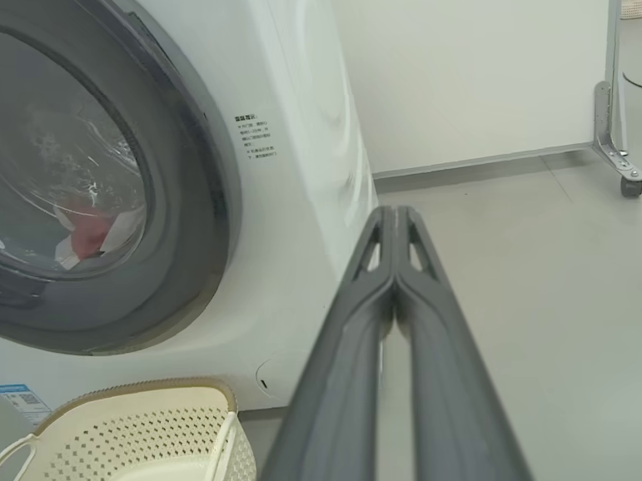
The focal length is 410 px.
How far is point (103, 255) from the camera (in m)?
0.491
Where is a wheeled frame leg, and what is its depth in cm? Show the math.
Pixel: (605, 149)
Endpoints: (594, 95), (632, 197)
Apparent size = √((632 - 594)² + (197 - 95)²) = 109 px
True size ≈ 25.4 cm
Distance from the camera = focal length × true size / apparent size = 410 × 25.4 / 109 = 95.5 cm
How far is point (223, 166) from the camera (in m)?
0.375
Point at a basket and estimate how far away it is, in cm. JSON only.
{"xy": [154, 429], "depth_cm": 57.1}
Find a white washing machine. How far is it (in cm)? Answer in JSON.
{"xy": [113, 200], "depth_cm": 51.5}
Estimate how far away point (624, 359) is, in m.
0.596
